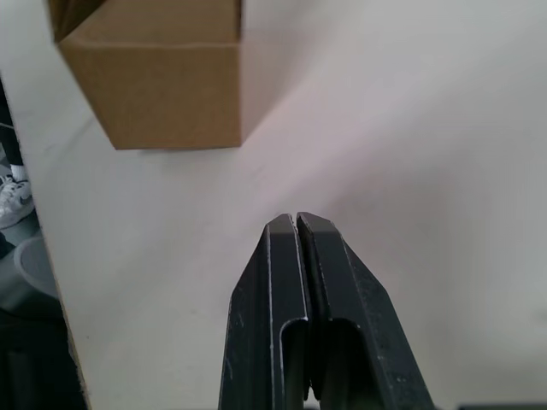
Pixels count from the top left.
Find how much deeper the box at pixel (x=159, y=80) is than the point at (x=306, y=379) in this image. Answer in centimetres. Just the number. 6.9
Tell me how far into the scene the point at (x=186, y=123) sits, measured from the camera. Answer in centimetres. Just the number. 16.0
What's the distance to the point at (x=285, y=251) from the camera position in centimetres? Just the number. 7.2
